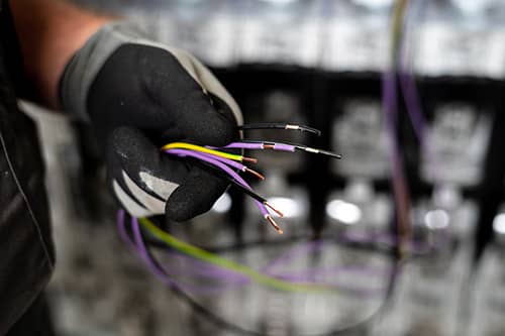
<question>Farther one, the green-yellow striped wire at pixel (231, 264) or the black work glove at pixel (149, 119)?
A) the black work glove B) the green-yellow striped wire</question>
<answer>B) the green-yellow striped wire</answer>
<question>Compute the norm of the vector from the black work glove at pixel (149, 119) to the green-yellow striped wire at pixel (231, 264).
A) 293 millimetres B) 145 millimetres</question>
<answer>B) 145 millimetres</answer>
